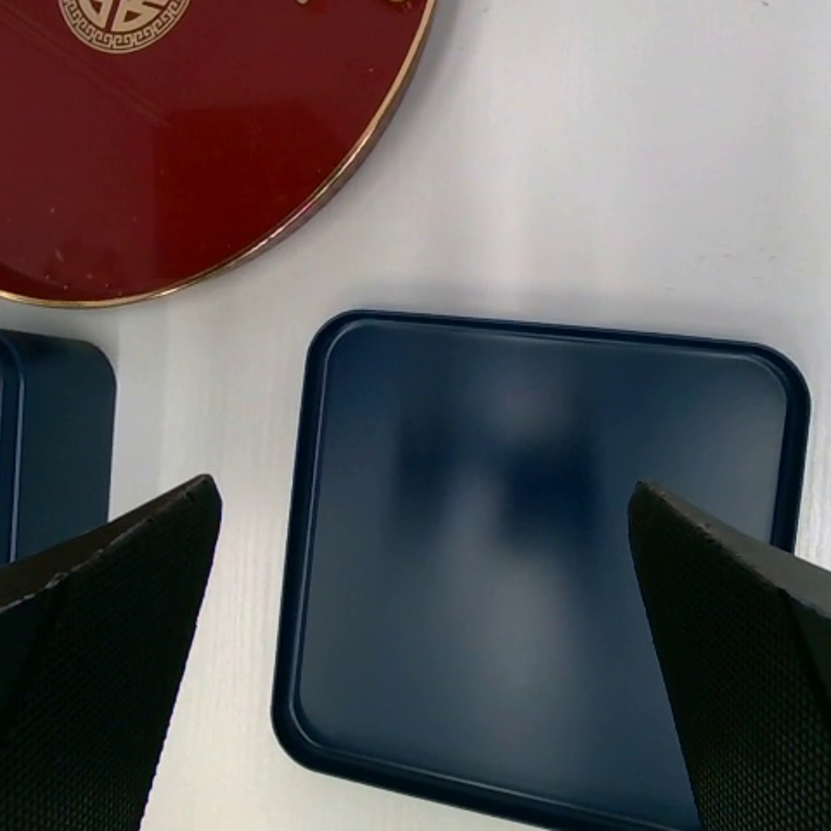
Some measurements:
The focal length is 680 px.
Toward which side of the frame must the gold emblem at pixel (x=109, y=25) be moved to get to the blue lid at pixel (x=468, y=662)? Select left or right.
A) right
B) left
A
Please state whether the blue lid at pixel (x=468, y=662) is down or up from the gold emblem at pixel (x=109, y=25) in the image frame.
A) up
B) down
B
